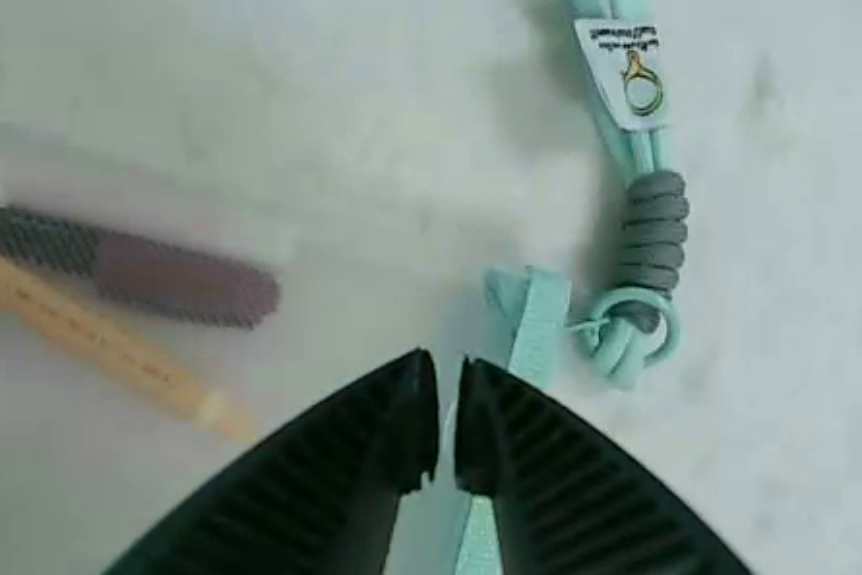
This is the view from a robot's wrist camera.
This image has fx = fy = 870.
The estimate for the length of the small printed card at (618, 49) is 3.0 cm.
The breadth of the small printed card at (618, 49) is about 1.8 cm.
